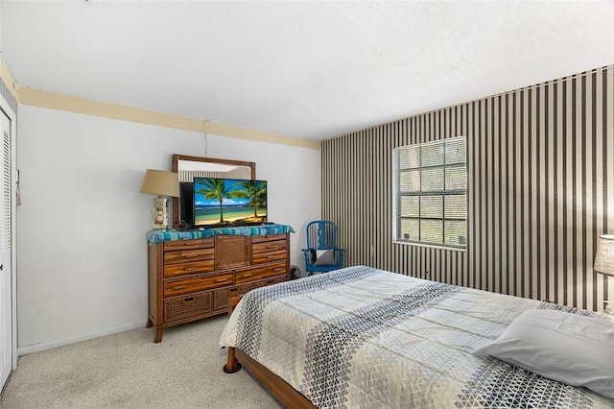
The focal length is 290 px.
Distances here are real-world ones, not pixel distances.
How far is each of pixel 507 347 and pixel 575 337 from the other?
1.03 ft

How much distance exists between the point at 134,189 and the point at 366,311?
115 inches

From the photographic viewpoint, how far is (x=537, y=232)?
9.50 feet

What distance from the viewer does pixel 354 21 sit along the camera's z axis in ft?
6.04

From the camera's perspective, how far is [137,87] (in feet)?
9.36

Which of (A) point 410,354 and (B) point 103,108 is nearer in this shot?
(A) point 410,354

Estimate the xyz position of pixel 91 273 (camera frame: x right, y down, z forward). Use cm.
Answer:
(-233, 74, 316)

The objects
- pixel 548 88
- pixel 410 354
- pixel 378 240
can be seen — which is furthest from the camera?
pixel 378 240

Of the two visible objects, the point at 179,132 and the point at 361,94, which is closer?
the point at 361,94

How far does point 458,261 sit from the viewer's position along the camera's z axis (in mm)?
3504

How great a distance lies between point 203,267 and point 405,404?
2.66m

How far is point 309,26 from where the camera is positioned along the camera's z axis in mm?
1882

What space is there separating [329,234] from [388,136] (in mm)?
1926

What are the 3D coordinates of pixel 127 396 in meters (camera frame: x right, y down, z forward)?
(-1.33, 1.41, 2.16)

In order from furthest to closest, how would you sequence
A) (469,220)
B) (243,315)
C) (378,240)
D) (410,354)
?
(378,240) → (469,220) → (243,315) → (410,354)

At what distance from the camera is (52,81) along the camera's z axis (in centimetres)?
270

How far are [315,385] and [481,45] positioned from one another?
255 cm

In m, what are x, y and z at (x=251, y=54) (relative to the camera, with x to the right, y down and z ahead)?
(-0.42, -1.14, 2.23)

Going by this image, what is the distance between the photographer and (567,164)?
271 centimetres

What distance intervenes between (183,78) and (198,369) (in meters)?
2.56

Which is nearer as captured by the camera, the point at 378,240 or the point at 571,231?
the point at 571,231

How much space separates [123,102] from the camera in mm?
3256

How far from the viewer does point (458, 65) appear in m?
2.44
